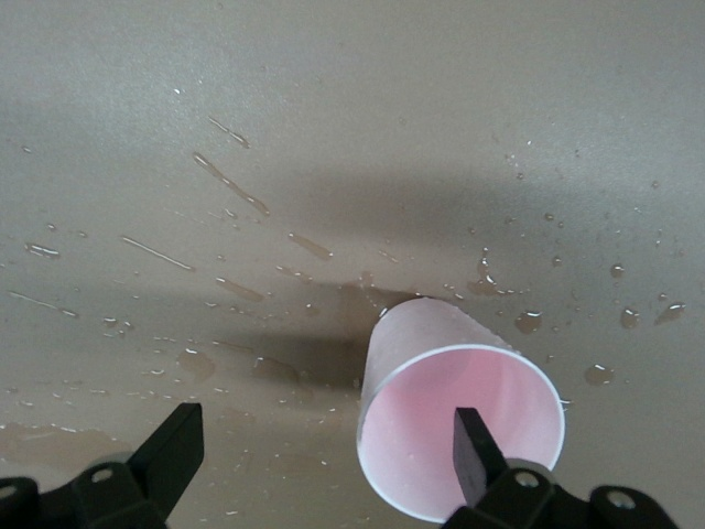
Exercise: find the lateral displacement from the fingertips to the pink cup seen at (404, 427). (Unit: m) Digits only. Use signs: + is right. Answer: +0.034
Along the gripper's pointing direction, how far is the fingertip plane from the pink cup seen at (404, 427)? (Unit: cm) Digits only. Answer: 4.0
